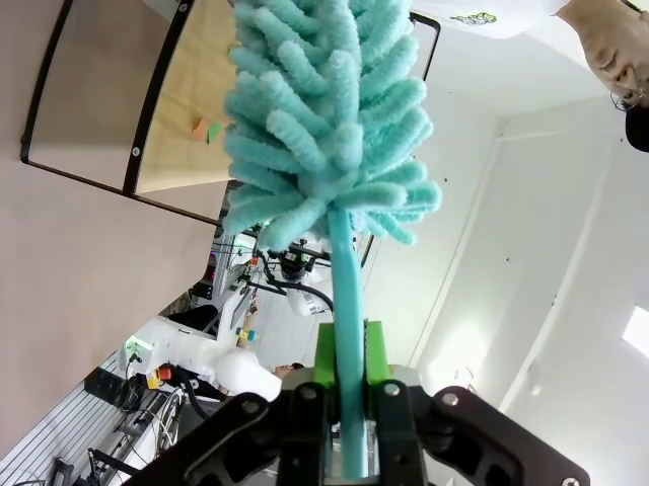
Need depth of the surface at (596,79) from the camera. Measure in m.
Its depth is about 1.567 m.
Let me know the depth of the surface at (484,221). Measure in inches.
Its depth is about 132.1 in.
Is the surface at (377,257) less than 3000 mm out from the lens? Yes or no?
No.
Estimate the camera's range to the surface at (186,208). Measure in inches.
32.3 in from the camera.
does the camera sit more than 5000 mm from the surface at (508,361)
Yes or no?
No.
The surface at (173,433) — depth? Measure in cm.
It's about 123.7 cm away.
